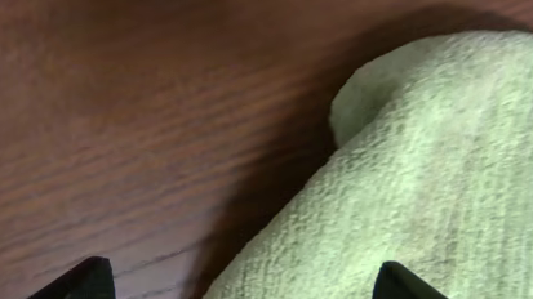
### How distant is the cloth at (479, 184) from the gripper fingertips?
That's about 6.1in.

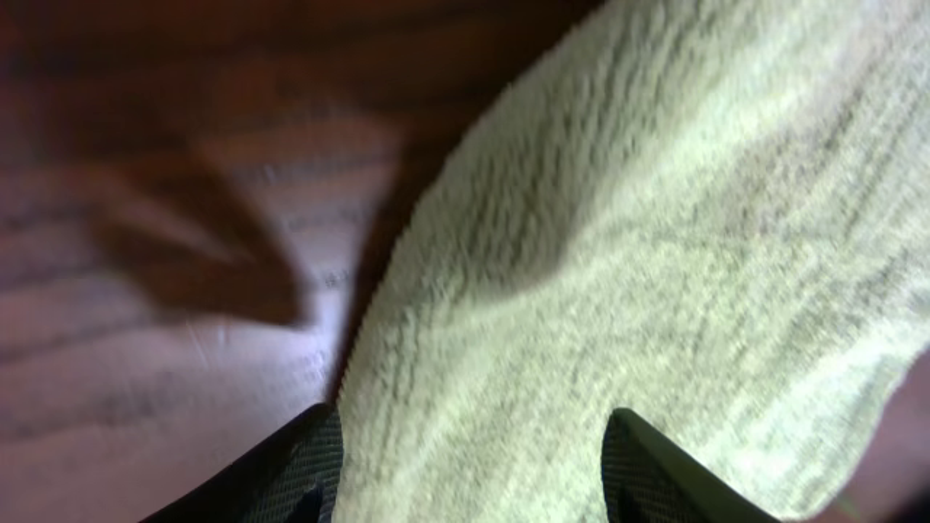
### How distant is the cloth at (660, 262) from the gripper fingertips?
That's about 2.9in.

